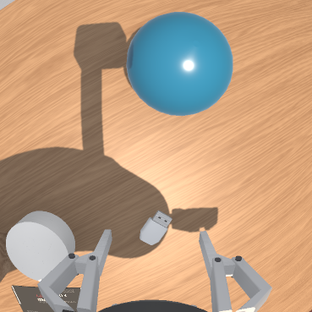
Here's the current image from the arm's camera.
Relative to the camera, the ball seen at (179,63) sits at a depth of 10cm.
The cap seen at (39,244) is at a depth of 14cm.
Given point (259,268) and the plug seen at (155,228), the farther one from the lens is point (259,268).
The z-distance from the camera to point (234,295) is 20cm.
